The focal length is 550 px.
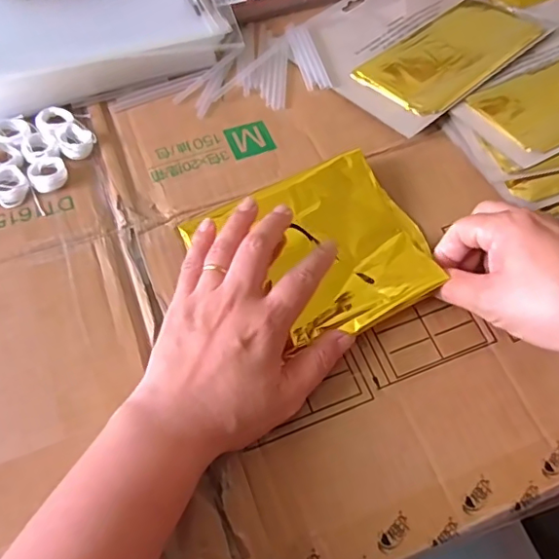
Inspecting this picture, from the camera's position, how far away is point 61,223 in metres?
0.382

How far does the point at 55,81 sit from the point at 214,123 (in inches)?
5.09

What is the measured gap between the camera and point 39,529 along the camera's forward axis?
0.790ft

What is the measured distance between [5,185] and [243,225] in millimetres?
184

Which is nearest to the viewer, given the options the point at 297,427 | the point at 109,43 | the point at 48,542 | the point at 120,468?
the point at 48,542

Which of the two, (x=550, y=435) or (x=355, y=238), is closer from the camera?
(x=550, y=435)

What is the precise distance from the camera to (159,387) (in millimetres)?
289

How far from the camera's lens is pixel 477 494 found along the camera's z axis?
31.6cm

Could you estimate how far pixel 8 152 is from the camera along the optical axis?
15.87 inches

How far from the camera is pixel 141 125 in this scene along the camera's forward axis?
427mm

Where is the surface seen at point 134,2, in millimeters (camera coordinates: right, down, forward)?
(-127, -243, 462)

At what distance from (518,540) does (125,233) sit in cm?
45.3

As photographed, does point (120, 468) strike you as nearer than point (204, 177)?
Yes

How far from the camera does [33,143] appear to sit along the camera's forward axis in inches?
16.10

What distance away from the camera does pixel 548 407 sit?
0.340 m

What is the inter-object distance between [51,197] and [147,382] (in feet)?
0.589

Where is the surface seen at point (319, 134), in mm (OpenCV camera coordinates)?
(32, -114, 423)

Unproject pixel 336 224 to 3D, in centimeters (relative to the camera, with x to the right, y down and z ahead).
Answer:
(3.9, -3.8, 37.7)

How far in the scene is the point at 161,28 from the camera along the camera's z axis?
44.2 cm

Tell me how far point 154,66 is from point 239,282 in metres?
0.230

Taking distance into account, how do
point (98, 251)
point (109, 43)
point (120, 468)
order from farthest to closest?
1. point (109, 43)
2. point (98, 251)
3. point (120, 468)

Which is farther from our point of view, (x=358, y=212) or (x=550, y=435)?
(x=358, y=212)

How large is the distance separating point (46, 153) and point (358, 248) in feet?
0.800
